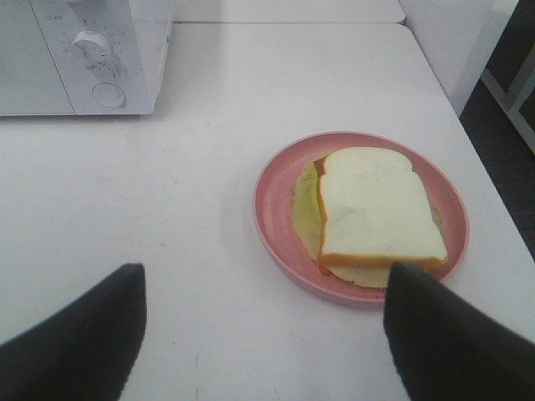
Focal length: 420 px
> Tell me the coordinates of the button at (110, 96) in the camera's frame of reference, where the axes are x right, y down, z forward, in m.
(-0.182, -0.101, 0.486)
